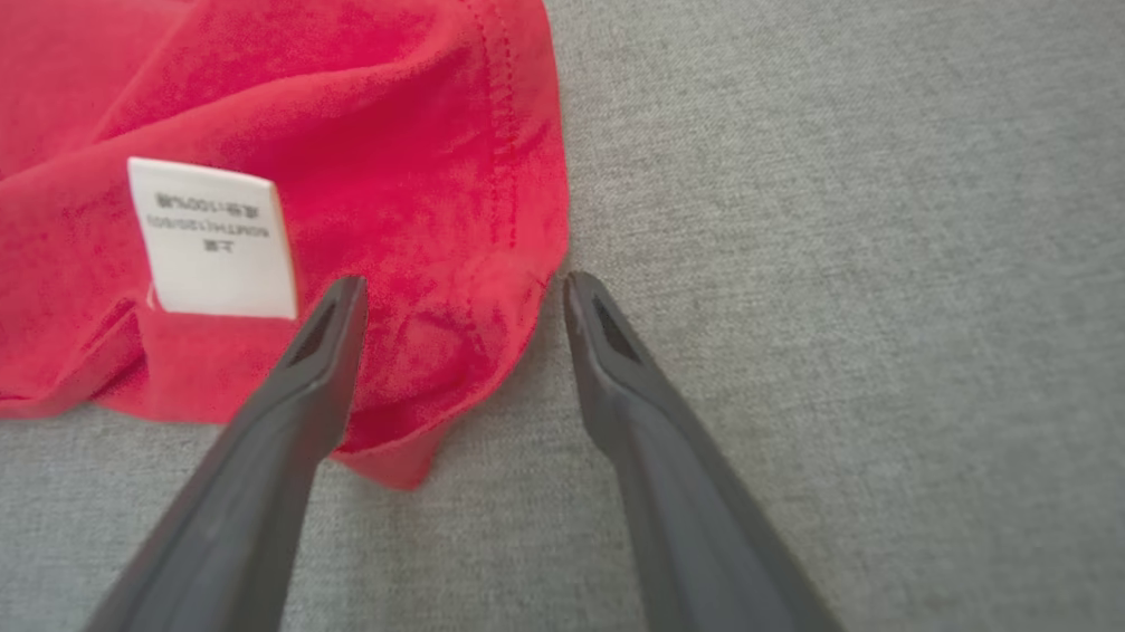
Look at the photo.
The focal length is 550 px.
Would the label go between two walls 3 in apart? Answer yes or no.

Yes.

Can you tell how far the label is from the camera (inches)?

4.0

